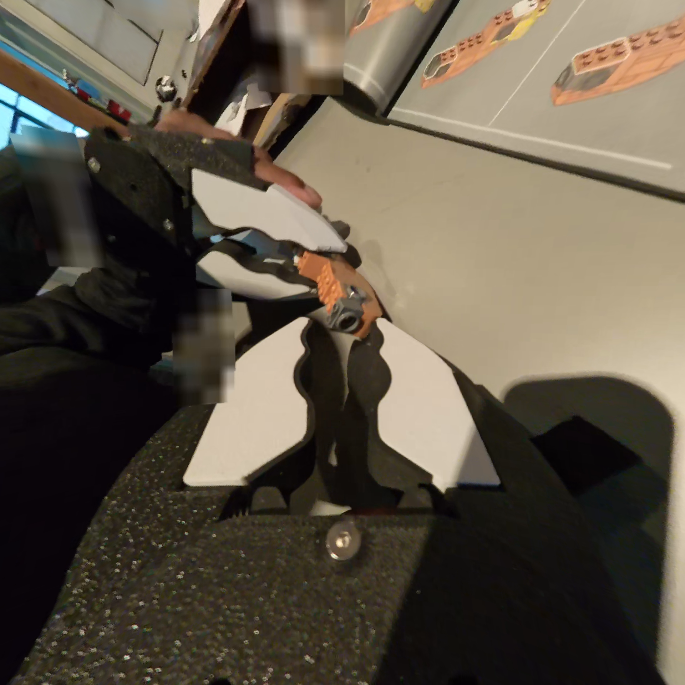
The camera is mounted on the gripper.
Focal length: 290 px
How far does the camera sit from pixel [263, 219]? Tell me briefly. In this image, the depth of pixel [263, 219] is roughly 164 mm.
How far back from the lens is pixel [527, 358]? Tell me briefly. Looking through the camera, pixel [527, 358] is about 117 mm away.
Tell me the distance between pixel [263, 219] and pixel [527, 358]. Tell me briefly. The direct distance between pixel [263, 219] and pixel [527, 358] works out to 150 mm.
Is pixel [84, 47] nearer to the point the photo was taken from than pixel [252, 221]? no
